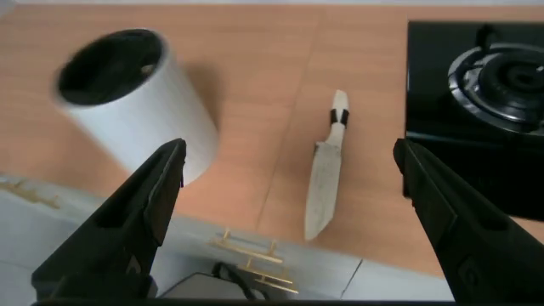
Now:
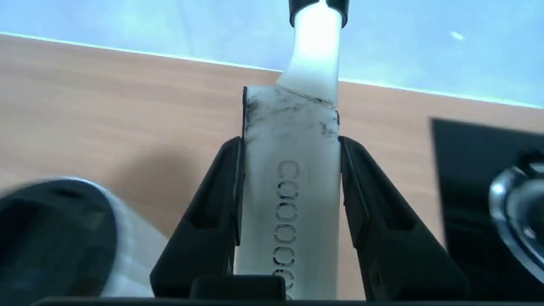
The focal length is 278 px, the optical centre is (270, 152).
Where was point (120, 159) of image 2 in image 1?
hidden
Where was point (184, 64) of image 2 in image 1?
out of view
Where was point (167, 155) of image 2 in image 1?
[187, 53]
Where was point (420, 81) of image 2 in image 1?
out of view
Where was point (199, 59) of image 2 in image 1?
out of view
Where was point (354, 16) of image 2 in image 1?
out of view
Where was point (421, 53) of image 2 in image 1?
out of view
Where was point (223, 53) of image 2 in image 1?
out of view
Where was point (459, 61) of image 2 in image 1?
out of view
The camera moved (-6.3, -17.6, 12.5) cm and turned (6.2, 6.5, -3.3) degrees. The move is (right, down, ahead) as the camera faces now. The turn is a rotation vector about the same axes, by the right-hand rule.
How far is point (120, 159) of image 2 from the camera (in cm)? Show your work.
Same point in image 1: hidden, so can't triangulate
Depth: about 49.9 cm
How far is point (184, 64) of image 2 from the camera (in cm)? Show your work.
Same point in image 1: out of view, so can't triangulate
Depth: about 60.6 cm
